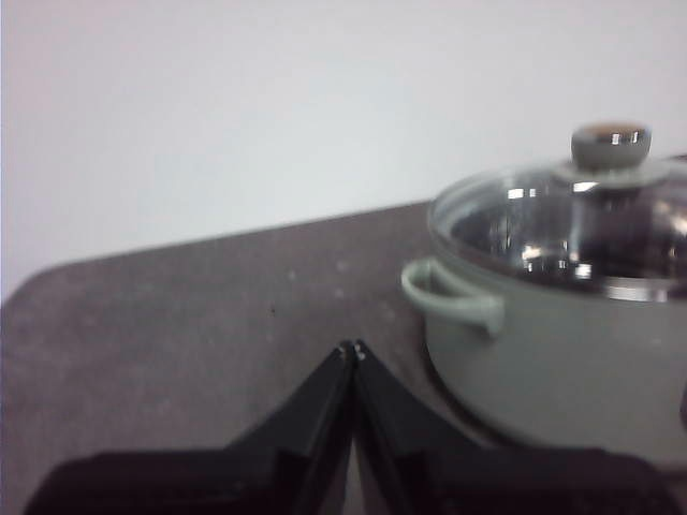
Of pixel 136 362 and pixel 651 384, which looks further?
pixel 136 362

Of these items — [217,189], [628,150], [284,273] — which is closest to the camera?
[628,150]

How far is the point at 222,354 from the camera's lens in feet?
1.570

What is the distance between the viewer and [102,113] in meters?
0.689

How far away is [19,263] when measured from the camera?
0.738 m

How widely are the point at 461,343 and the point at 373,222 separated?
0.460 metres

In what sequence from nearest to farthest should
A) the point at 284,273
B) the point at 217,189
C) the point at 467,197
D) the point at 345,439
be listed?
the point at 345,439, the point at 467,197, the point at 284,273, the point at 217,189

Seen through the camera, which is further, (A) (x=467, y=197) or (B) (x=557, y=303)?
(A) (x=467, y=197)

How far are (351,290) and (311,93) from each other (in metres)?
0.342

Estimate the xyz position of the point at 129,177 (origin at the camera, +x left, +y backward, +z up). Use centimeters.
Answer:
(33.1, -72.9, 12.0)

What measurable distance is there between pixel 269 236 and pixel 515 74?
480 mm

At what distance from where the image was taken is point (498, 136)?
2.754ft

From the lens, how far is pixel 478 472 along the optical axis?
5.4 centimetres

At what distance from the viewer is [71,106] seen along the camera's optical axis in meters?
0.677

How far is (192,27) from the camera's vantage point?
674 millimetres

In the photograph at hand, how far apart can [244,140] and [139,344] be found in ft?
1.196

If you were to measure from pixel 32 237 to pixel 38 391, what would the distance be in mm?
363

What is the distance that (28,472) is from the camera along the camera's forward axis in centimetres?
36.3

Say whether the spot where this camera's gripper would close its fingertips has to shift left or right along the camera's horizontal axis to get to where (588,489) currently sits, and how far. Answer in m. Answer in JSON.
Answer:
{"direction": "right", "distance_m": 0.025}

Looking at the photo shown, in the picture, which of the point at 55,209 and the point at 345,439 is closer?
the point at 345,439

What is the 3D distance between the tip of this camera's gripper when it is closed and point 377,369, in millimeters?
22

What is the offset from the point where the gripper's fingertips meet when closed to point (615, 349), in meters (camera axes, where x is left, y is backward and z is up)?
(-0.135, -0.118, -0.020)

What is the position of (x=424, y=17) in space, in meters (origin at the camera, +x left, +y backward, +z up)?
(-0.110, -0.736, 0.362)

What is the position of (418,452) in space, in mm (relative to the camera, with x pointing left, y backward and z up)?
(-9, -65, -26)

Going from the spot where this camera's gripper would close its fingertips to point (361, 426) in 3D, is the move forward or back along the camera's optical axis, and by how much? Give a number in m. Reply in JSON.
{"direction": "back", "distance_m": 0.028}

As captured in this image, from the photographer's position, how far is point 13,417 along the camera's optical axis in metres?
0.423

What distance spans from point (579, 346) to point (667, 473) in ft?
0.340
